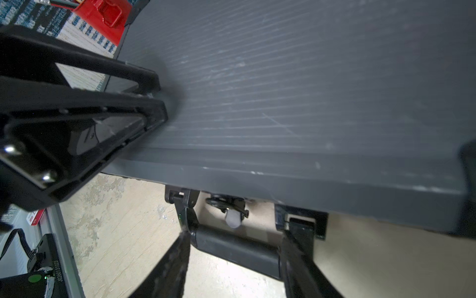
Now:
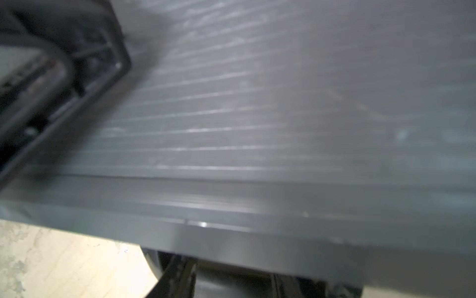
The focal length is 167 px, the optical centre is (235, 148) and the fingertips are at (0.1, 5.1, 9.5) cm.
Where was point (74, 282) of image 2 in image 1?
[130, 236]
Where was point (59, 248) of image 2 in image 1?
[122, 212]
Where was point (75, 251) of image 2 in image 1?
[132, 215]
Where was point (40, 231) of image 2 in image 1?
[111, 199]
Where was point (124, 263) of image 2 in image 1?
[163, 226]
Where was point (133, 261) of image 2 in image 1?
[169, 225]
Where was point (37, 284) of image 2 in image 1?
[106, 235]
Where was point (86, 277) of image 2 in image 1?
[138, 233]
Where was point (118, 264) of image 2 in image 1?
[159, 226]
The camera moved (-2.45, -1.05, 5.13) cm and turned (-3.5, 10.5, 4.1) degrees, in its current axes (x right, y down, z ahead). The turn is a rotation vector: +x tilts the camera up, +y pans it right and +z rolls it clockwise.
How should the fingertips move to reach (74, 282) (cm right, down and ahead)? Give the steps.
Match in image 1: (130, 236)
Lens distortion: small
Without the rotation = (130, 236) rotated by (3.5, -10.5, -4.1) degrees = (93, 244)
Shift in y = 244 − 282 = -38 px
Pixels from centre = 244 − 148 = 96 px
Depth = (focal length × move down − pixels from centre × move ahead) / shift = (167 × (-1.05) − 96 × 5.13) / (-38) = (-175.35 − 492.48) / (-38) = -667.83 / (-38) = 17.6 cm
Right of the camera ≈ -17.0 cm
Down from the camera ≈ 13.3 cm
Offset = (right, down, depth) − fingertips = (-17.0, 13.3, 17.6) − (0.1, 5.1, 9.5) = (-17.1, 8.2, 8.1) cm
Would closing now pinch that exact spot? no
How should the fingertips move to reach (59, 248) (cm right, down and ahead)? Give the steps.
Match in image 1: (122, 212)
Lens distortion: small
Without the rotation = (122, 212) rotated by (3.5, -10.5, -4.1) degrees = (80, 220)
Shift in y = 220 − 248 = -28 px
Pixels from centre = 220 − 148 = 72 px
Depth = (focal length × move down − pixels from centre × move ahead) / shift = (167 × (-1.05) − 72 × 5.13) / (-28) = (-175.35 − 369.36) / (-28) = -544.71 / (-28) = 19.5 cm
Right of the camera ≈ -20.6 cm
Down from the camera ≈ 11.0 cm
Offset = (right, down, depth) − fingertips = (-20.6, 11.0, 19.5) − (0.1, 5.1, 9.5) = (-20.7, 5.9, 10.0) cm
Would closing now pinch that exact spot? no
